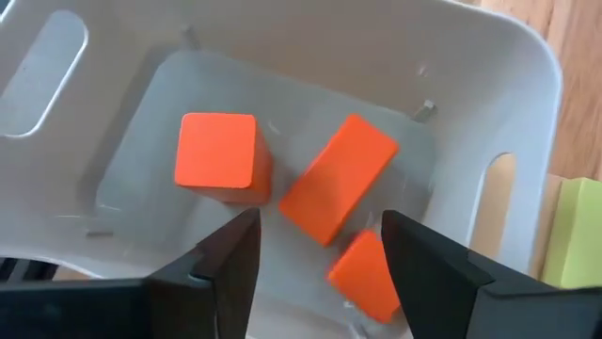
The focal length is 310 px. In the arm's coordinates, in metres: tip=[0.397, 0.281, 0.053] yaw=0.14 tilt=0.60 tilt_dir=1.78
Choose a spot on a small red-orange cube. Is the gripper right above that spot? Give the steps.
Small red-orange cube: at (358, 276)
Where the gripper would land: (328, 231)
Error right in the image ≈ 0.012 m
Error up in the image ≈ -0.020 m
Image right, in the arm's axes = (cos(yaw), sin(yaw)) = (cos(0.14), sin(0.14)) = (0.990, 0.140)
Image up, in the arm's axes = (-sin(yaw), cos(yaw)) = (-0.140, 0.990)
Move = error right · image right + error up · image up = 0.012 · (0.990, 0.140) + (-0.020) · (-0.140, 0.990) = (0.015, -0.018) m
Target = tip + move = (0.397, 0.281) + (0.015, -0.018) = (0.412, 0.263) m
Distance to move = √(0.015² + (-0.018)²) = 0.023 m
Lined up (within 0.02 m)? 0.023 ≥ 0.02, so no
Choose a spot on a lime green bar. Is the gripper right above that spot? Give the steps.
Lime green bar: at (574, 259)
Where the gripper would land: (328, 231)
Error right in the image ≈ 0.125 m
Error up in the image ≈ -0.014 m
Image right, in the arm's axes = (cos(yaw), sin(yaw)) = (cos(0.14), sin(0.14)) = (0.990, 0.140)
Image up, in the arm's axes = (-sin(yaw), cos(yaw)) = (-0.140, 0.990)
Move = error right · image right + error up · image up = 0.125 · (0.990, 0.140) + (-0.014) · (-0.140, 0.990) = (0.126, 0.004) m
Target = tip + move = (0.397, 0.281) + (0.126, 0.004) = (0.523, 0.285) m
Distance to move = √(0.126² + 0.004²) = 0.126 m
Lined up (within 0.02 m)? 0.126 ≥ 0.02, so no
